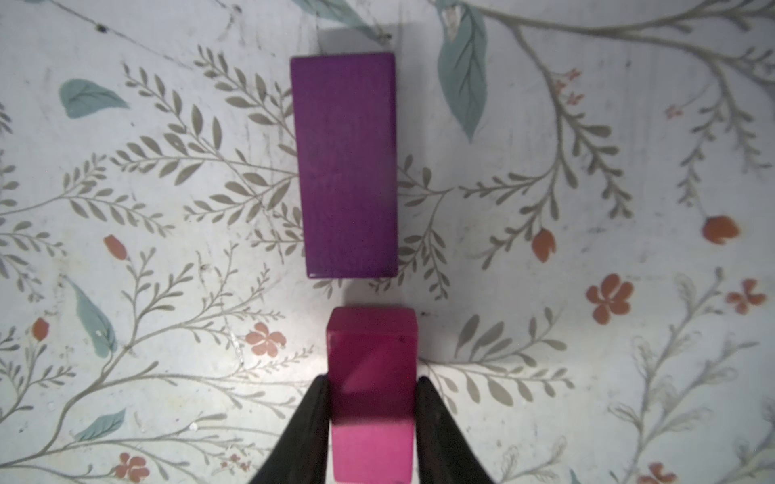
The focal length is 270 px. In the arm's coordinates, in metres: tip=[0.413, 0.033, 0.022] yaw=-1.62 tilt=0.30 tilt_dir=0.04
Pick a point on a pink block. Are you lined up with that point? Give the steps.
Pink block: at (371, 355)
Going straight down, the gripper lands at: (377, 392)
Offset right in the image ≈ -0.002 m
Offset up in the image ≈ 0.017 m
Image right, in the arm's axes = (cos(yaw), sin(yaw)) = (cos(-1.62), sin(-1.62)) = (-0.049, -0.999)
Image up, in the arm's axes = (-sin(yaw), cos(yaw)) = (0.999, -0.049)
Move = offset right · image right + offset up · image up = -0.002 · (-0.049, -0.999) + 0.017 · (0.999, -0.049) = (0.017, 0.001) m
Goal = tip + move = (0.413, 0.033) + (0.017, 0.001) = (0.430, 0.034) m
Distance to move = √(0.017² + 0.001²) = 0.017 m
Lined up (within 0.02 m)? 0.017 < 0.02, so yes
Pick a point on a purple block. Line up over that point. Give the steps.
Purple block: at (348, 167)
Going straight down, the gripper lands at: (377, 392)
Offset right in the image ≈ -0.008 m
Offset up in the image ≈ 0.071 m
Image right, in the arm's axes = (cos(yaw), sin(yaw)) = (cos(-1.62), sin(-1.62)) = (-0.049, -0.999)
Image up, in the arm's axes = (-sin(yaw), cos(yaw)) = (0.999, -0.049)
Move = offset right · image right + offset up · image up = -0.008 · (-0.049, -0.999) + 0.071 · (0.999, -0.049) = (0.071, 0.005) m
Goal = tip + move = (0.413, 0.033) + (0.071, 0.005) = (0.484, 0.038) m
Distance to move = √(0.071² + 0.005²) = 0.071 m
Lined up to begin with (within 0.02 m)? 0.071 ≥ 0.02, so no
